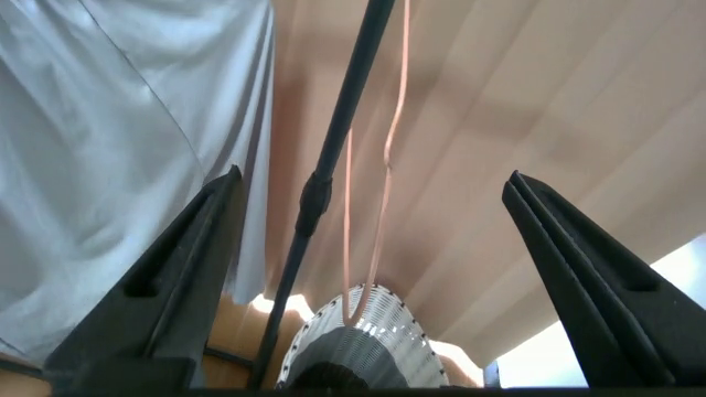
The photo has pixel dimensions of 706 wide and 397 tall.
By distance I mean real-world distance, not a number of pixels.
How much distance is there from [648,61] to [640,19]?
0.069m

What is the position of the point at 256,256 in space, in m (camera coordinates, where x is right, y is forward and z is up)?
(-0.181, 0.704, -0.116)

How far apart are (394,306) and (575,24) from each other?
24.98 inches

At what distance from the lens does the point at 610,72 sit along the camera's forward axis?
48.7 cm

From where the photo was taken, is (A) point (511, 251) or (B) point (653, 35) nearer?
(B) point (653, 35)

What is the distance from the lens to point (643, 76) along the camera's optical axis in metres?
0.492

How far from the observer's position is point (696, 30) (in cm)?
44.3

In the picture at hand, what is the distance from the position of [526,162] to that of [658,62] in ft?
0.711

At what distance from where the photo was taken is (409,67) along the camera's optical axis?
49.3 centimetres

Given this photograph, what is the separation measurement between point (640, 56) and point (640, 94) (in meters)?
0.065

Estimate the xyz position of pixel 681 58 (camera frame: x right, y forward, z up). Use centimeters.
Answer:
(44.5, 47.1, 18.4)

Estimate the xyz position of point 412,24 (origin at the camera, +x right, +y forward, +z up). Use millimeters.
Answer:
(80, 448, 217)

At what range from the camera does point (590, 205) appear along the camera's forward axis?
67.4cm

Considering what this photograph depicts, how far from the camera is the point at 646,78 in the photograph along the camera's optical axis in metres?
0.493

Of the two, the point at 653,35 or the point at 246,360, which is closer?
the point at 653,35

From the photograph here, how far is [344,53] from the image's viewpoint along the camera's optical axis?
1.599 ft

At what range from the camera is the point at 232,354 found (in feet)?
3.156

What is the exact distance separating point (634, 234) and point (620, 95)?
342 millimetres

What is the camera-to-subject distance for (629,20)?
0.434m

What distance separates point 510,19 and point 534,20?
3.0 cm
